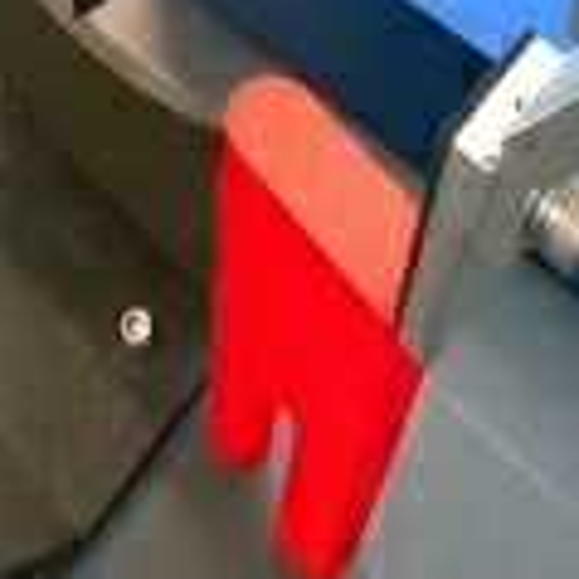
The camera depth at the surface at (445, 85) is 0.257 m.
The camera depth at the surface at (172, 46) is 0.301 m.
The camera depth at the surface at (46, 542) is 0.194 m.
The camera depth at the surface at (240, 343) is 0.184 m.
The camera depth at the surface at (41, 177) is 0.257 m.
The camera depth at the surface at (2, 85) is 0.269 m.
